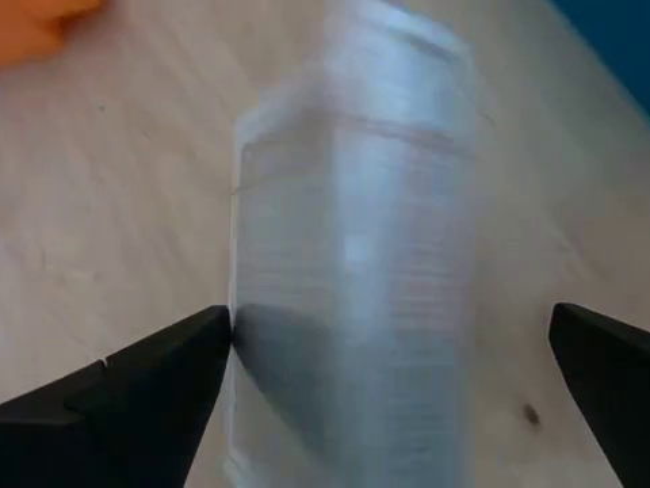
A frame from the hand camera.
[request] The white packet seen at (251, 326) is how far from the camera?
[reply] It's about 4.2in away.
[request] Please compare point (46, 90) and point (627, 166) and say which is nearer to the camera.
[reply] That would be point (627, 166).
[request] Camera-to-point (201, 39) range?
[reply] Maybe 5.2in.
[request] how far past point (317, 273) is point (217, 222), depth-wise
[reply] Roughly 1.2in.
